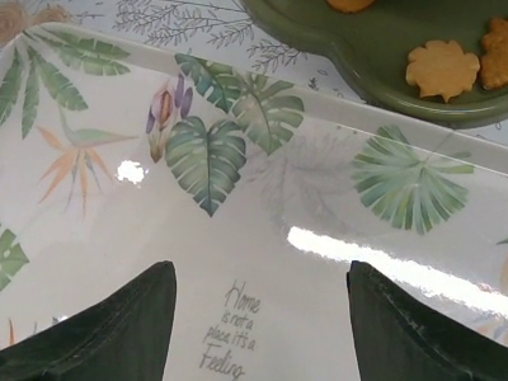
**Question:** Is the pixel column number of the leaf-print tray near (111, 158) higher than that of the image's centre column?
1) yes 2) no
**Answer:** 2

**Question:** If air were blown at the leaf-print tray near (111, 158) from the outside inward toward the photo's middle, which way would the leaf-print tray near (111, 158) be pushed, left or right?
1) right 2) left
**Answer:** 1

